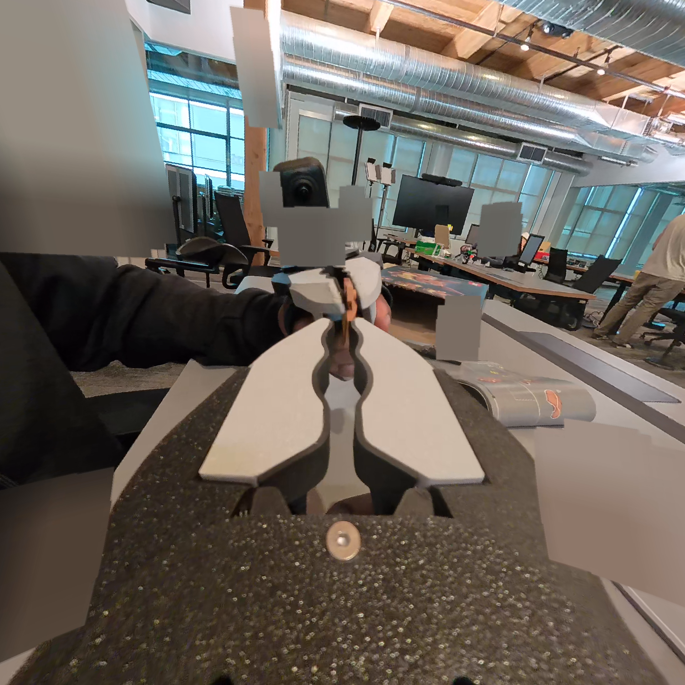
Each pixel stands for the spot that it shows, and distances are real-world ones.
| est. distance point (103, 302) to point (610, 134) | 7.32 m |
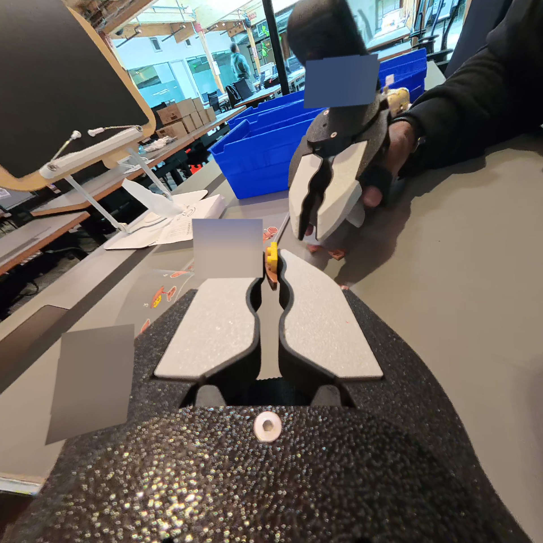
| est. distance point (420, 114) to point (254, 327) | 0.34 m |
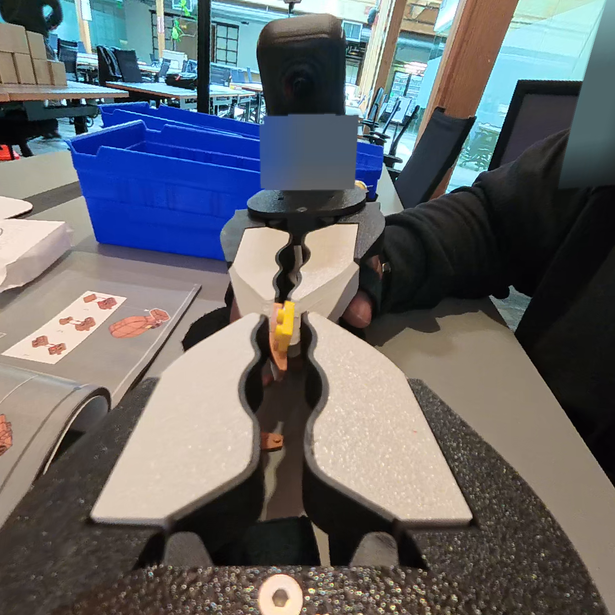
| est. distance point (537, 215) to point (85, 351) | 0.41 m |
